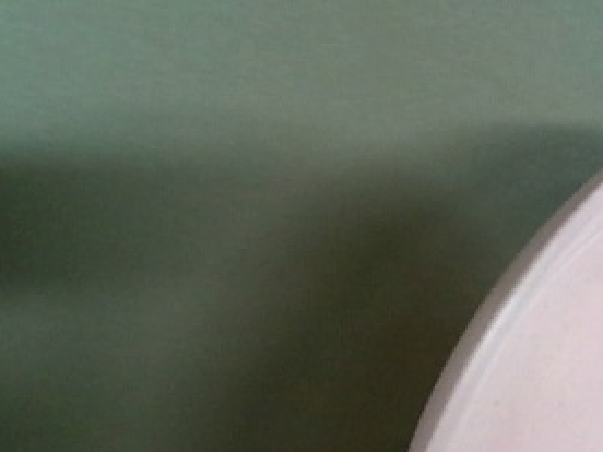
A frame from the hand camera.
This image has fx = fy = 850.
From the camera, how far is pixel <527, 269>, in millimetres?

139 mm

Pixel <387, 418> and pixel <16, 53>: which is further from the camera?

Pixel <387, 418>

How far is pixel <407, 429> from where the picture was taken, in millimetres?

241 mm

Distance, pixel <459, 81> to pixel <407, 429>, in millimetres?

99 mm

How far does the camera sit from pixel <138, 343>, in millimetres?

209 mm

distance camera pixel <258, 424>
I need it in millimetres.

224 mm

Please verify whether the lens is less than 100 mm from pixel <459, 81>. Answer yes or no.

No

